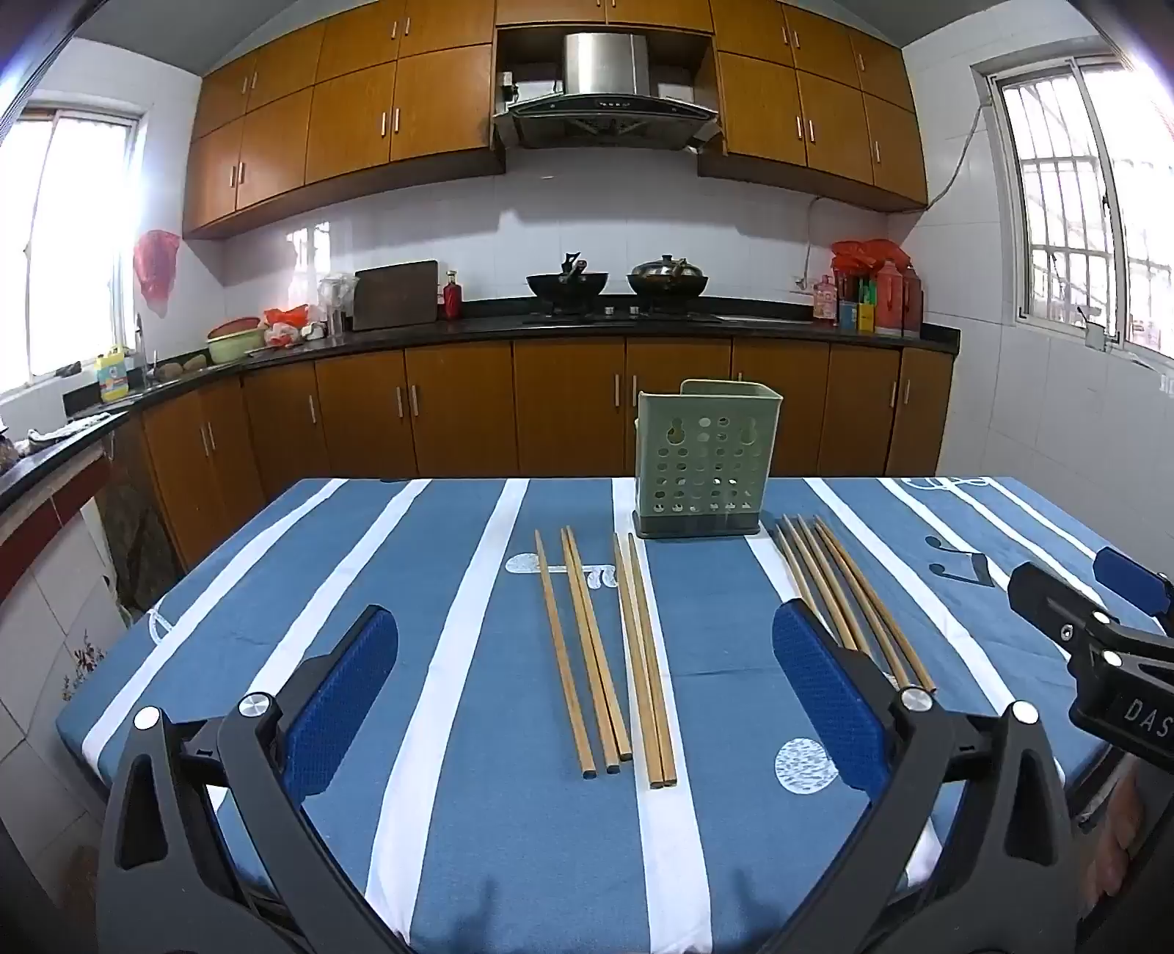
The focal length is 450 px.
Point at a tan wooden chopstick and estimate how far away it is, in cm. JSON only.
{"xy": [633, 555], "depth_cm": 41.4}
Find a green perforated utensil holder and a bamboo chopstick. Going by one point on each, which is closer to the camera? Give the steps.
Green perforated utensil holder: pixel (706, 439), depth ≈ 40.4 cm
Bamboo chopstick: pixel (548, 591), depth ≈ 36.2 cm
Depths: 36.2 < 40.4
Closer: bamboo chopstick
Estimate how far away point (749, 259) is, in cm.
190.1
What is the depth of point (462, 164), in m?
1.526
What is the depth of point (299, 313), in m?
1.796
